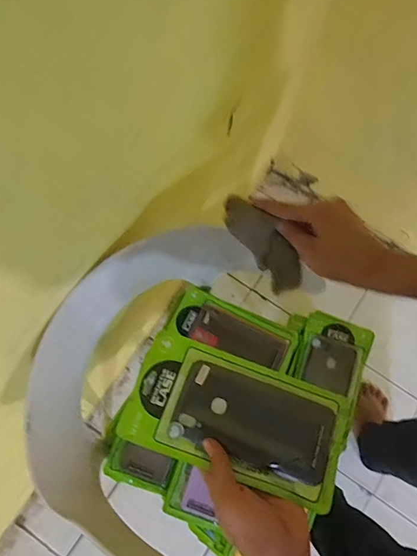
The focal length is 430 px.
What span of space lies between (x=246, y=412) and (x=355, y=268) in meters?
0.178

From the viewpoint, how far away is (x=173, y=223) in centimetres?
82.6

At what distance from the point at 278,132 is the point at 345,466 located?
0.918 metres

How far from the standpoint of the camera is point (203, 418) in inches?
16.45

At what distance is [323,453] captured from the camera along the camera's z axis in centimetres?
41.5

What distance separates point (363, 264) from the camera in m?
0.419

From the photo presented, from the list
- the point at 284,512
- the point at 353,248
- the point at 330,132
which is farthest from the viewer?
the point at 330,132

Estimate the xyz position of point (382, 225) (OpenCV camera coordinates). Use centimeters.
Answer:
(52.2, -15.8, 129.3)

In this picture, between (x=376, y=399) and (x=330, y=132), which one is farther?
(x=376, y=399)

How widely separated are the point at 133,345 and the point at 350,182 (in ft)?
2.513

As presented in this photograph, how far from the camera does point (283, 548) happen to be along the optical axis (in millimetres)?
353

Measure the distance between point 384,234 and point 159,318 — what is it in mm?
733

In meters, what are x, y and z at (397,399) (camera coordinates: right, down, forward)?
(0.556, 0.358, 1.259)

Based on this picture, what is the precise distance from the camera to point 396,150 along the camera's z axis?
100.2cm

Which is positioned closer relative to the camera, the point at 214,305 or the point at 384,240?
the point at 214,305

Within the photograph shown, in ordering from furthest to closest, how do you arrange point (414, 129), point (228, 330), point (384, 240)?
point (384, 240), point (414, 129), point (228, 330)

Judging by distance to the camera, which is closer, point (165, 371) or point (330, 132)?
point (165, 371)

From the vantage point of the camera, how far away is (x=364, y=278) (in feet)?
1.377

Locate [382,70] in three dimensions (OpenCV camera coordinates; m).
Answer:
(0.336, -0.400, 0.832)

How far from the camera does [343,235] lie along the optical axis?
0.423m

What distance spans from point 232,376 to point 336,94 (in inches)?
29.45

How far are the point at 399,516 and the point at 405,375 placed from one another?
37.9 cm

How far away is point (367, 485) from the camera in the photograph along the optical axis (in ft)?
3.856
